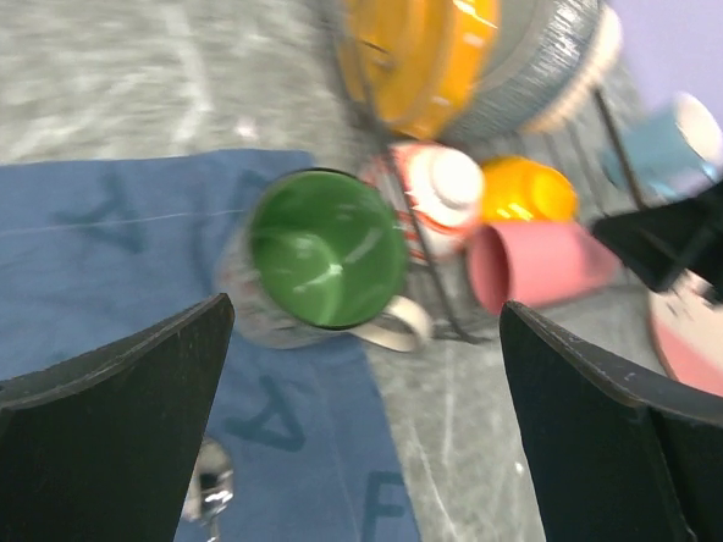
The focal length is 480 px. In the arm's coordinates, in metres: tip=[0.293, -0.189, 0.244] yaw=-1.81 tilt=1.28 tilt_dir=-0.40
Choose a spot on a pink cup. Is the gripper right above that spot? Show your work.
Pink cup: pixel (537, 264)
Spot straight below the gripper: (224, 375)
Offset right in the picture: about 0.206 m
Offset up in the picture: about 0.086 m
Picture right, in the arm's axes = (cos(yaw), sin(yaw)) = (cos(-1.81), sin(-1.81)) = (-0.237, -0.972)
Picture up, in the arm's axes = (-sin(yaw), cos(yaw)) = (0.972, -0.237)
Move = offset right * picture right + offset up * picture up = 0.206 * (-0.237, -0.972) + 0.086 * (0.972, -0.237) = (0.035, -0.221) m
Goal = tip + move = (0.293, -0.189) + (0.035, -0.221) = (0.328, -0.410) m
Distance to move = sqrt(0.035^2 + (-0.221)^2) = 0.224 m
Lined up (within 0.02 m)? 0.224 >= 0.02, so no
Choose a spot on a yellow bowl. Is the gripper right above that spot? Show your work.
Yellow bowl: pixel (421, 11)
Spot straight below the gripper: (224, 375)
Offset right in the picture: about 0.079 m
Offset up in the picture: about 0.243 m
Picture right, in the arm's axes = (cos(yaw), sin(yaw)) = (cos(-1.81), sin(-1.81)) = (-0.237, -0.972)
Picture up, in the arm's axes = (-sin(yaw), cos(yaw)) = (0.972, -0.237)
Move = offset right * picture right + offset up * picture up = 0.079 * (-0.237, -0.972) + 0.243 * (0.972, -0.237) = (0.217, -0.134) m
Goal = tip + move = (0.293, -0.189) + (0.217, -0.134) = (0.510, -0.323) m
Distance to move = sqrt(0.217^2 + (-0.134)^2) = 0.255 m
Lined up (within 0.02 m)? 0.255 >= 0.02, so no
